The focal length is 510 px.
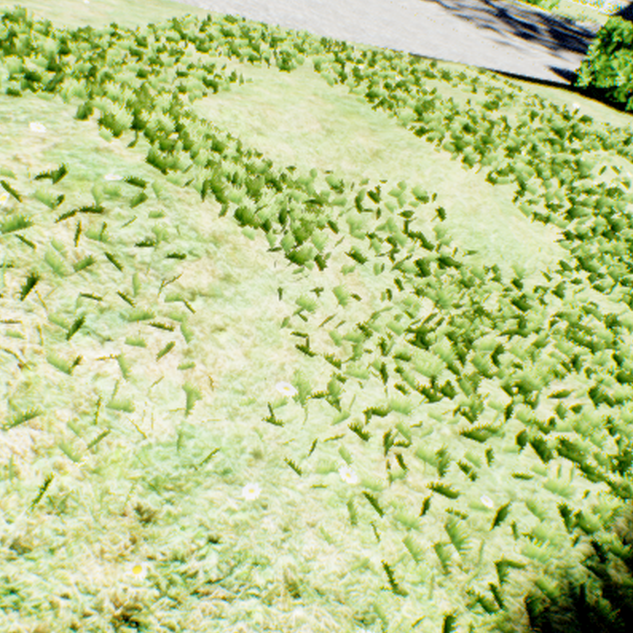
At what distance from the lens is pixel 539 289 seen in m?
3.59

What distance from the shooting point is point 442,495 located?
2.16m

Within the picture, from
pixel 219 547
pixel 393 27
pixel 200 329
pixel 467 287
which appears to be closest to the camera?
pixel 219 547

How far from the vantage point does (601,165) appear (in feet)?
17.7

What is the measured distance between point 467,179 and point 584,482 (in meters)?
2.26

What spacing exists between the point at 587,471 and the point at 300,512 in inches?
53.3

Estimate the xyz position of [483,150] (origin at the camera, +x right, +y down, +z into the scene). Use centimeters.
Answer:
(136, -137, 419)

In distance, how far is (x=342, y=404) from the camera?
2351 millimetres

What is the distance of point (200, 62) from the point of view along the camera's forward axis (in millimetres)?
4009

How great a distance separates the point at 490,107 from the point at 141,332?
5.25 m

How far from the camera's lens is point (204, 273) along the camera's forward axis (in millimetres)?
2338

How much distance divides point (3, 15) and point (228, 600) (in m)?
4.55

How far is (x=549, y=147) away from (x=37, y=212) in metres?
4.81

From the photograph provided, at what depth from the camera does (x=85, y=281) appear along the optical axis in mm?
2032

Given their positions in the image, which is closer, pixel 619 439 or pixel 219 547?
pixel 219 547

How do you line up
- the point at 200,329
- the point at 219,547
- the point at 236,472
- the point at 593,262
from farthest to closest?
the point at 593,262
the point at 200,329
the point at 236,472
the point at 219,547

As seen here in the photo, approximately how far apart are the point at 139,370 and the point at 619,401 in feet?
8.15

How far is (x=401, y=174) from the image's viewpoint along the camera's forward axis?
3.76 m

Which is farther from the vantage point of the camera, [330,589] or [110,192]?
[110,192]

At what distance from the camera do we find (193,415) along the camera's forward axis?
2.03 metres

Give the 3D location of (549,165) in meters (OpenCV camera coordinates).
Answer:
(1.98, -1.32, 4.44)

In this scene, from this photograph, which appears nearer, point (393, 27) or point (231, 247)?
point (231, 247)

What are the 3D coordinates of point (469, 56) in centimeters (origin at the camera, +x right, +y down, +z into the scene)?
(372, -641, 1229)
